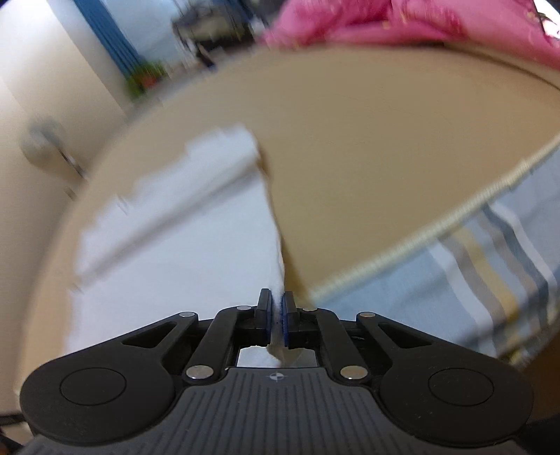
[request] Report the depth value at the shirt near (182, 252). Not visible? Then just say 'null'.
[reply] Roughly 361 mm
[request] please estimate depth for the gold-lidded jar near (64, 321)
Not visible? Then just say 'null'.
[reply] null
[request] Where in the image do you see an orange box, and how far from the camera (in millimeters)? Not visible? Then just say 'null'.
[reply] null
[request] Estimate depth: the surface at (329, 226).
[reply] Roughly 293 mm
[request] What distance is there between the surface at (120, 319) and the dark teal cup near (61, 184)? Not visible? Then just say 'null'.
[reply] null
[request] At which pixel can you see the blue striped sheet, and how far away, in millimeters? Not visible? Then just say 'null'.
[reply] (490, 280), 181 mm
